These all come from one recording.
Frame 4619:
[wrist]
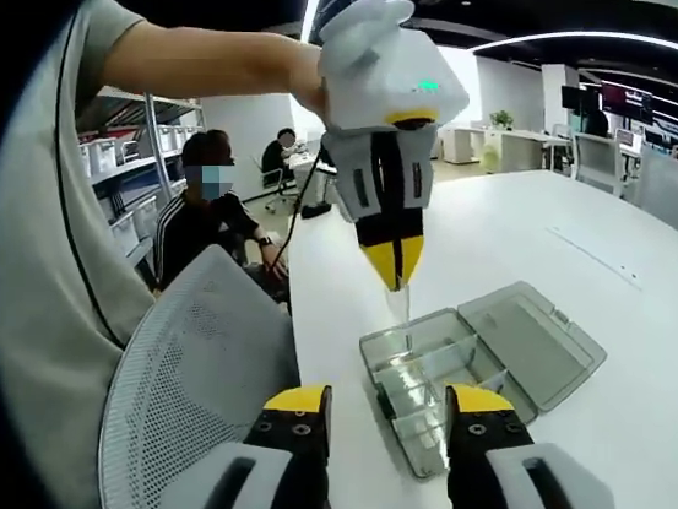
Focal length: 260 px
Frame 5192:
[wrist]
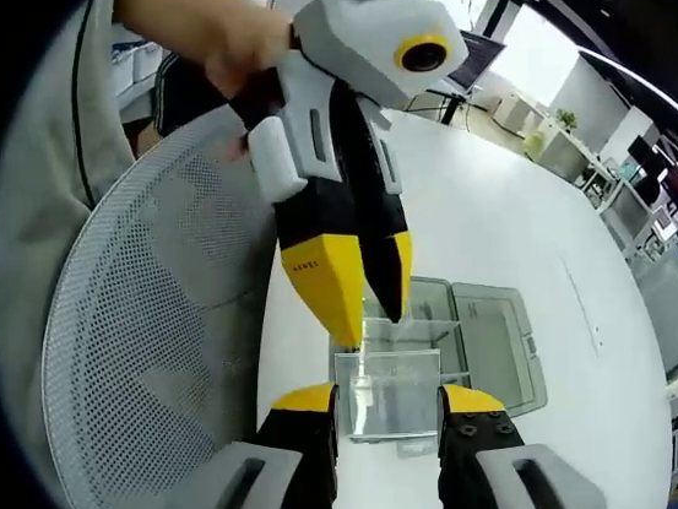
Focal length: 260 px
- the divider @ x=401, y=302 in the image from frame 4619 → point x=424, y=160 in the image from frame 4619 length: 0.12 m
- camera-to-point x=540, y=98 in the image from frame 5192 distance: 3.03 m
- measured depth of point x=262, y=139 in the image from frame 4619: 3.82 m
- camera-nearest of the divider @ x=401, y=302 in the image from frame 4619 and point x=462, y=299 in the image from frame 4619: the divider @ x=401, y=302 in the image from frame 4619
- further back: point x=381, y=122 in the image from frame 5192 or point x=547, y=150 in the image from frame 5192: point x=547, y=150 in the image from frame 5192
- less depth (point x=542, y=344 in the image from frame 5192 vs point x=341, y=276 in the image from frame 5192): point x=341, y=276 in the image from frame 5192
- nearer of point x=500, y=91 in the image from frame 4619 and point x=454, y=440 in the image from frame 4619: point x=454, y=440 in the image from frame 4619
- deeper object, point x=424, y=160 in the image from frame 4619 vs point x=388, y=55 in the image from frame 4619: point x=424, y=160 in the image from frame 4619
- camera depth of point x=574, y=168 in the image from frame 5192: 2.49 m
